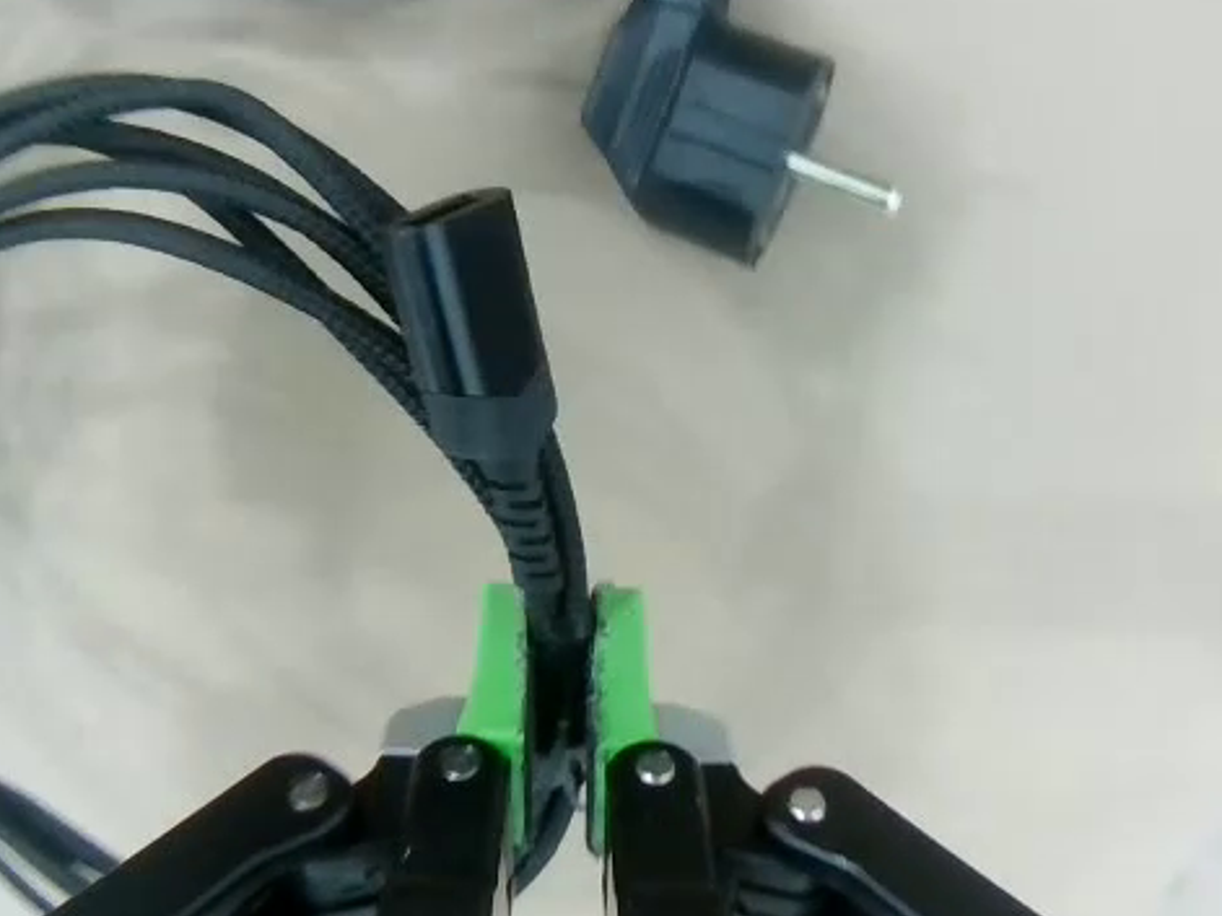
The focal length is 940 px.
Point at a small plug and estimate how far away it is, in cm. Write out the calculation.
Pixel: (701, 110)
Endpoints: (592, 140), (785, 45)
Span in pixels = √((785 - 592)² + (140 - 45)²) = 215 px
Physical span ≈ 3.4 cm
Distance = focal length × physical span / span in pixels = 940 × 3.4 / 215 = 14.9 cm
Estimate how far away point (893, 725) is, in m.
0.223
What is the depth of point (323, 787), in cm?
9.3
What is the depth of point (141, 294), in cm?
17.3
